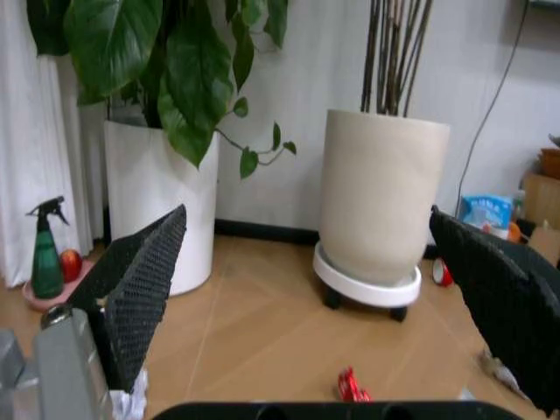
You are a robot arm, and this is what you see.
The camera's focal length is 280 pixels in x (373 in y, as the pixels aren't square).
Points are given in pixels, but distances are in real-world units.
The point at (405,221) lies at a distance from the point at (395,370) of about 316 millimetres.
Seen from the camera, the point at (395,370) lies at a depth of 751 millimetres.
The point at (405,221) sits 837 millimetres from the camera.
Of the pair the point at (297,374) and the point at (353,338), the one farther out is the point at (353,338).
